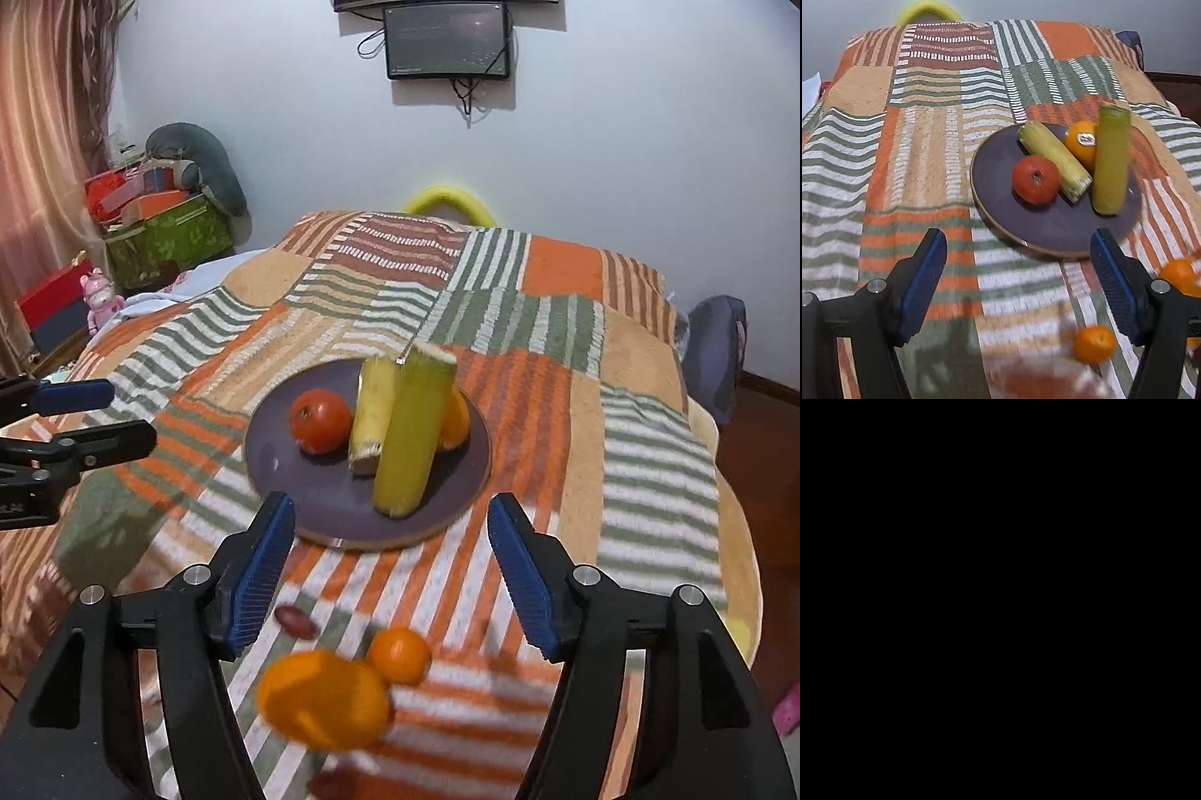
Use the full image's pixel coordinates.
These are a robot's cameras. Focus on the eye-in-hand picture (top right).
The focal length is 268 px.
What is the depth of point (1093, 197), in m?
0.275
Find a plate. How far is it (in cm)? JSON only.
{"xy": [993, 214], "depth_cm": 24.3}
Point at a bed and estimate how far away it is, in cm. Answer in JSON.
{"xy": [931, 127], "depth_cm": 36.0}
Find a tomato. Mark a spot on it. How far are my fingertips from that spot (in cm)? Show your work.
Where the fingertips would meet: at (1019, 234), depth ≈ 13.1 cm
Tomato: at (1035, 178), depth ≈ 25.0 cm
Ahead = object depth − fingertip depth = 25.0 − 13.1 = 11.9 cm
Right of the fingertips ≈ 1.4 cm
Down from the fingertips ≈ -2.1 cm
Total distance = √(ahead² + right² + down²) = √(11.9² + 1.4² + (-2.1)²) = 12.2 cm
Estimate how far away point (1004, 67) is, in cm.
48.9
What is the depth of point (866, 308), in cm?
6.1
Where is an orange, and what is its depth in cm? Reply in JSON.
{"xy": [1083, 147], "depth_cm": 28.4}
